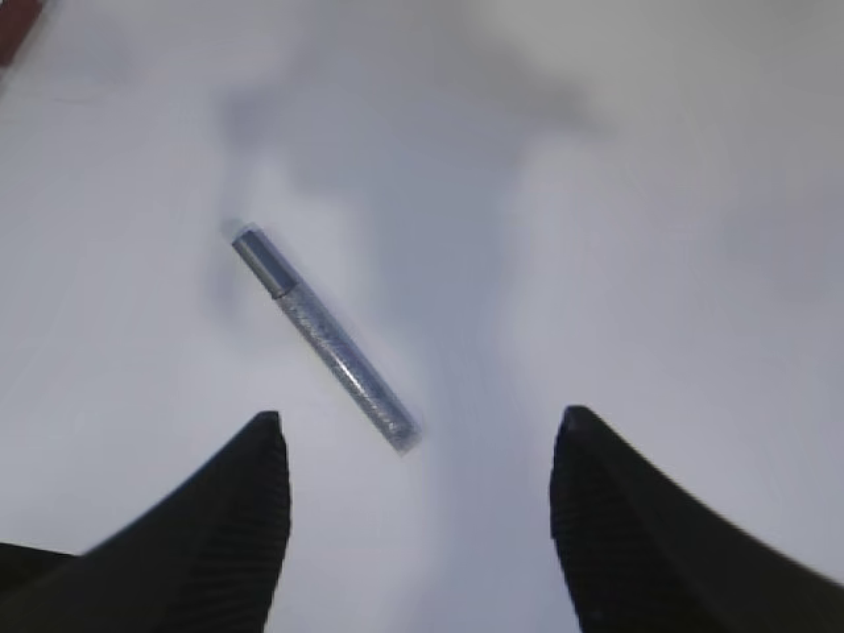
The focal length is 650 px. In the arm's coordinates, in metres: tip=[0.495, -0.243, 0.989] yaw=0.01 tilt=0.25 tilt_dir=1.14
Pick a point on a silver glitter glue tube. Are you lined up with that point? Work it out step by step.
Silver glitter glue tube: pixel (273, 271)
Where the gripper would land: (366, 265)
Error right in the image ≈ -0.042 m
Error up in the image ≈ 0.000 m
Image right, in the arm's axes = (cos(yaw), sin(yaw)) = (cos(0.01), sin(0.01)) = (1.000, 0.010)
Image up, in the arm's axes = (-sin(yaw), cos(yaw)) = (-0.010, 1.000)
Move = error right × image right + error up × image up = -0.042 × (1.000, 0.010) + 0.000 × (-0.010, 1.000) = (-0.042, 0.000) m
Target = tip + move = (0.495, -0.243) + (-0.042, 0.000) = (0.453, -0.243) m
Distance to move = √((-0.042)² + 0.000²) = 0.042 m
Lined up (within 0.02 m)? 0.042 ≥ 0.02, so no
